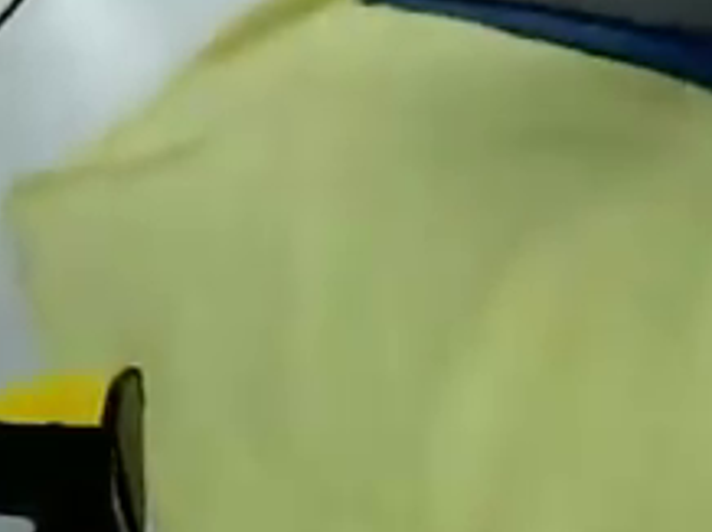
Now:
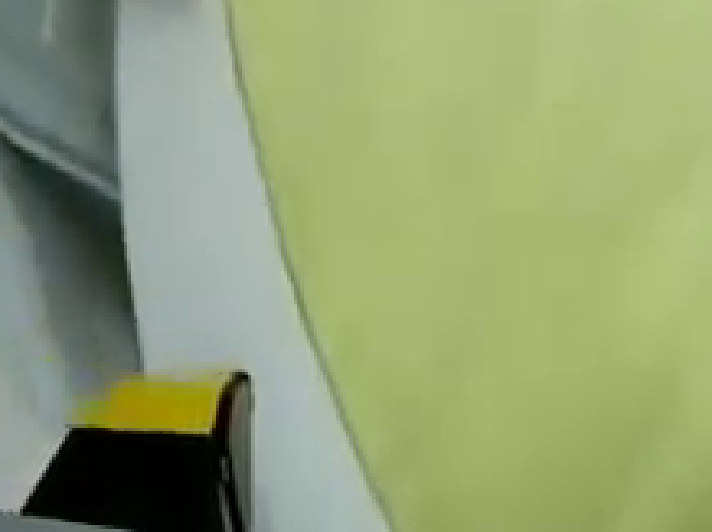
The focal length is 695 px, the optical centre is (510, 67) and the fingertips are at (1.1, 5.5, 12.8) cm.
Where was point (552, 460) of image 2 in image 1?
out of view
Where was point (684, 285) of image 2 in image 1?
[483, 452]
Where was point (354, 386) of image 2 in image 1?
out of view
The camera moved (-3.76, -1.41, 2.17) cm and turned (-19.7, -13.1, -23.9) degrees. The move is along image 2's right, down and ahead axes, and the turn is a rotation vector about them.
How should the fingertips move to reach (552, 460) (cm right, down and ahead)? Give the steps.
Same point in image 1: out of view, so can't triangulate
Estimated depth ~ 12.8 cm
Right of the camera ~ 0.9 cm
Down from the camera ~ 8.2 cm
Offset = (right, down, depth) - fingertips = (0.9, 8.2, 12.8) - (1.1, 5.5, 12.8) = (-0.2, 2.7, 0.0) cm
Is that point where the fingertips would close? no
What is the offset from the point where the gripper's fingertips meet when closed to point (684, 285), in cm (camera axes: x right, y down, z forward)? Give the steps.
Same point in image 1: (483, 452)
Lens distortion: too large to triangulate
Estimated depth ~ 15.2 cm
Right of the camera ~ 4.0 cm
Down from the camera ~ 5.1 cm
Offset = (right, down, depth) - fingertips = (4.0, 5.1, 15.2) - (1.1, 5.5, 12.8) = (2.9, -0.4, 2.4) cm
Is that point where the fingertips would close? no
